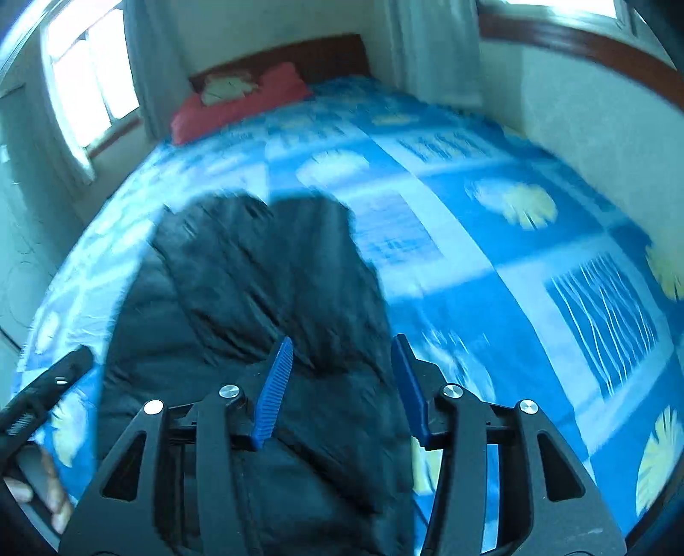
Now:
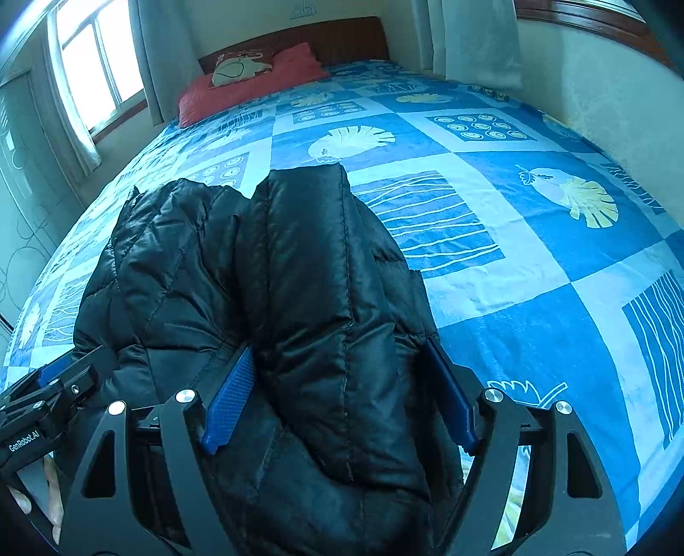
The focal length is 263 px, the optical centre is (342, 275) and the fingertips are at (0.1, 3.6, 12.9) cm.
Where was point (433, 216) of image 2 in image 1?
[387, 223]
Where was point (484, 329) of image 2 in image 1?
[422, 301]
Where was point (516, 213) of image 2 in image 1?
[454, 218]
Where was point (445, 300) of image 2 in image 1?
[395, 285]
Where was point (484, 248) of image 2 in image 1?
[424, 244]
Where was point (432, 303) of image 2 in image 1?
[386, 288]
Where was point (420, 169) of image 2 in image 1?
[383, 189]
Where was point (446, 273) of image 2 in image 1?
[394, 264]
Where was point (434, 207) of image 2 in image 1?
[390, 217]
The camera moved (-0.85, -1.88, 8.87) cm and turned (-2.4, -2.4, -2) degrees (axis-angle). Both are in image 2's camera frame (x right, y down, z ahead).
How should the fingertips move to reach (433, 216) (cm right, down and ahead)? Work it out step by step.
In image 1: (387, 223)
Lens distortion: too large to triangulate
Estimated depth ≈ 22.0 cm
Right of the camera ≈ 8.1 cm
Down from the camera ≈ -5.2 cm
From the fingertips = (right, down, depth) - fingertips = (8.1, -5.2, 22.0) - (0.1, 3.6, 12.9) = (8.0, -8.8, 9.1) cm
Would closing now pinch that exact spot? no
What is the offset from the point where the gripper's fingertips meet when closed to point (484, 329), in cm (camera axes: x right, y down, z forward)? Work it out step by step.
In image 1: (422, 301)
Lens distortion: too large to triangulate
Estimated depth ≈ 14.6 cm
Right of the camera ≈ 9.0 cm
Down from the camera ≈ 3.4 cm
From the fingertips = (right, down, depth) - fingertips = (9.0, 3.4, 14.6) - (0.1, 3.6, 12.9) = (8.9, -0.2, 1.7) cm
Would closing now pinch that exact spot? no
